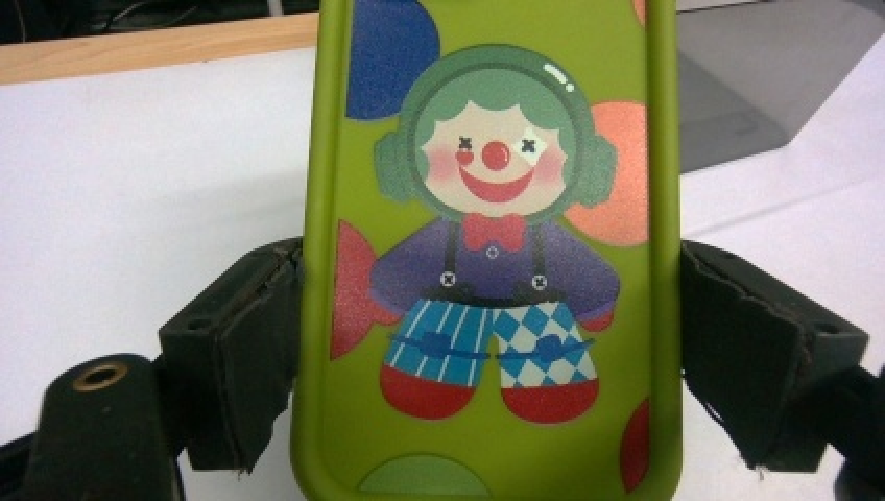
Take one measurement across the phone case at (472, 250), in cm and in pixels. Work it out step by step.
Physical span: about 6.9 cm
Opposite edges: (305, 250), (677, 250)
Apparent span = 677 - 305 = 372 px
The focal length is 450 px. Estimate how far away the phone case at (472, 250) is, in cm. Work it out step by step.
Distance from the camera = focal length * physical span / apparent span = 450 * 6.9 / 372 = 8.3 cm
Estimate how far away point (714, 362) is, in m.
0.08
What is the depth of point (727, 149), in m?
0.26
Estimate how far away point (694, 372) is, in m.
0.08
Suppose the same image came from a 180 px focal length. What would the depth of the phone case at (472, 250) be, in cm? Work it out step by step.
Distance from the camera = focal length * physical span / apparent span = 180 * 6.9 / 372 = 3.3 cm
